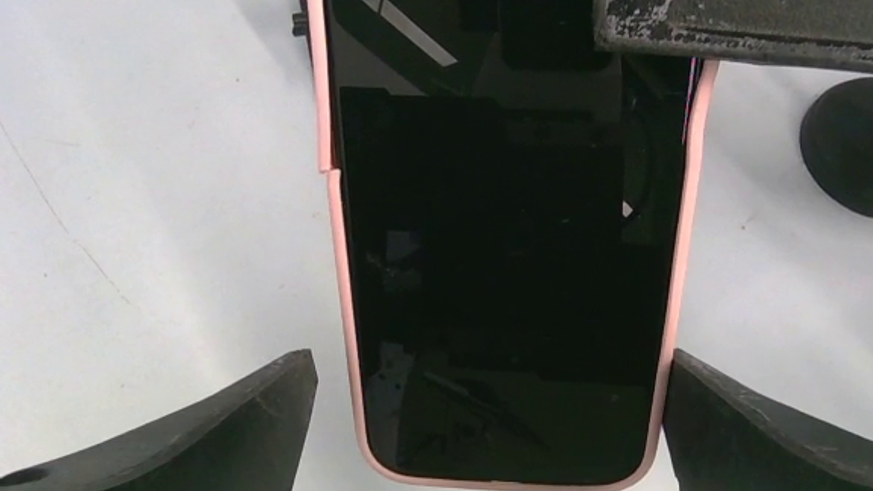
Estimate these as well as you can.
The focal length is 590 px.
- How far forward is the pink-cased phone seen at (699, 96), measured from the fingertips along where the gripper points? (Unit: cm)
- 2.1 centimetres
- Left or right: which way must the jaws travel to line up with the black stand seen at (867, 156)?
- Right
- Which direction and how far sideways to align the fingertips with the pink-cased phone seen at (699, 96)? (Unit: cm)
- Right 4.4 centimetres
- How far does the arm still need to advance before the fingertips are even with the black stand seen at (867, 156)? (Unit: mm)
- 244 millimetres
